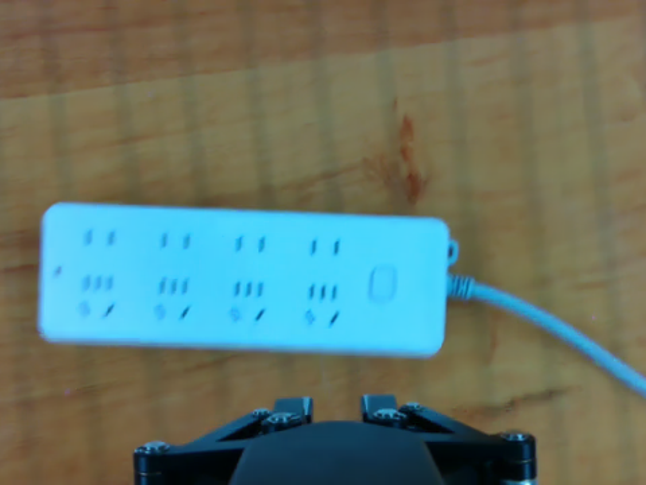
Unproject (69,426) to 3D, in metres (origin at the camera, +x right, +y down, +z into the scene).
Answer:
(-0.155, 0.112, 0.375)

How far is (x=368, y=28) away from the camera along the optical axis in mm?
369

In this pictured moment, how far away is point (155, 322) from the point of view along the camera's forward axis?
34.5 centimetres

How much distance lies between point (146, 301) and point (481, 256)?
0.198 meters

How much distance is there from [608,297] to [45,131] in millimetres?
356

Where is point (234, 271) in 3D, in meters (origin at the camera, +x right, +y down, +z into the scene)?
(-0.050, 0.016, 0.343)

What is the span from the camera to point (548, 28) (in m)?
0.365

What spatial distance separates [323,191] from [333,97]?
0.057 meters

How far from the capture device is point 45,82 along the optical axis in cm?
37.6

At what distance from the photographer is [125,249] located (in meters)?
0.345

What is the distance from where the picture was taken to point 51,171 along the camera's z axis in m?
0.376

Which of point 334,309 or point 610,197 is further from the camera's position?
point 610,197

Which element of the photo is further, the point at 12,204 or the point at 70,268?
the point at 12,204

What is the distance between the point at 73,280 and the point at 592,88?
12.74 inches

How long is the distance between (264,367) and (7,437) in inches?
6.41

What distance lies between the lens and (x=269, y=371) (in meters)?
0.372

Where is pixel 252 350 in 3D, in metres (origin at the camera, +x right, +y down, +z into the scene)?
(-0.043, 0.066, 0.372)

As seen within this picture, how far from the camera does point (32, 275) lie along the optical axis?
376 mm

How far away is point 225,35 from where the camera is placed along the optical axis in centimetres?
37.2

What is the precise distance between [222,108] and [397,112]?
10.6 cm

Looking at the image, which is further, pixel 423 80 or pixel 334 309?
pixel 423 80
